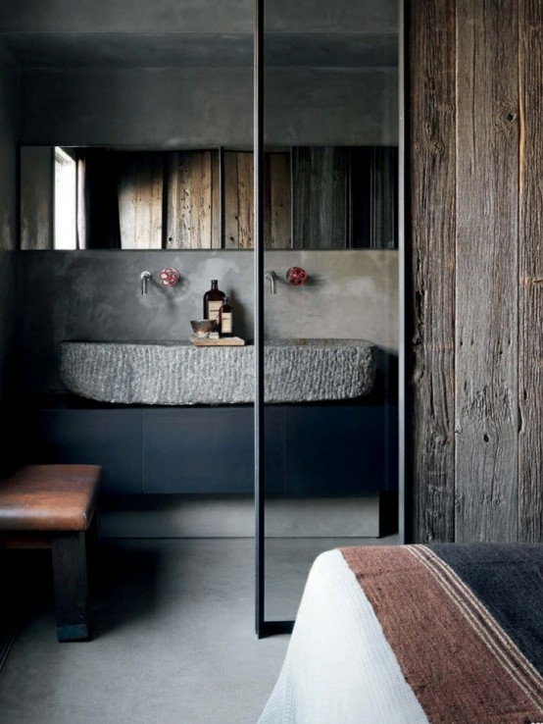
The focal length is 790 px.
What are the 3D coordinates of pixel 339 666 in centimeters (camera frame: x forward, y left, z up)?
(118, -10, -45)

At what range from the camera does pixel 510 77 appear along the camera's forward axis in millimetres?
2611

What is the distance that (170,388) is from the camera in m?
3.62

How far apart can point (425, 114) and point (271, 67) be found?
0.55 metres

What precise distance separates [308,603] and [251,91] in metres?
3.09

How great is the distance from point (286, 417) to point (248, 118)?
1.95 meters

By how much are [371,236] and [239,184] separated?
144 cm

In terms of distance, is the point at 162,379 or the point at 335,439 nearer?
the point at 335,439

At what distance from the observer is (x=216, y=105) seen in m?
4.06

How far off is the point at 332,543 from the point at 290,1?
1891 mm

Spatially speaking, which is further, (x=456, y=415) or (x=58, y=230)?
(x=58, y=230)

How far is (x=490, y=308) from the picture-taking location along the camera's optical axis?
2648 millimetres

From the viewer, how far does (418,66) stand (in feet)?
8.77

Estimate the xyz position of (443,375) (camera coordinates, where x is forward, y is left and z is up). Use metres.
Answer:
(2.68, -0.59, -0.05)

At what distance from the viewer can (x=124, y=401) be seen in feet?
12.0

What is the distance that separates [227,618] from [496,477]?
1.10m

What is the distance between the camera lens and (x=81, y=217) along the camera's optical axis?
409cm

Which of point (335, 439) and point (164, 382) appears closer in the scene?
point (335, 439)

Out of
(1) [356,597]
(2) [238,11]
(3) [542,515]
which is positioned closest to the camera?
(1) [356,597]

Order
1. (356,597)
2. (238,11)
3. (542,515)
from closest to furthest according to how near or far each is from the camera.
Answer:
1. (356,597)
2. (542,515)
3. (238,11)

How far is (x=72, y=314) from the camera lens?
4.18 meters

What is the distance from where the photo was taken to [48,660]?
2551 millimetres

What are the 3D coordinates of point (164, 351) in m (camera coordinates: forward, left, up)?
(3.65, 0.50, 0.05)
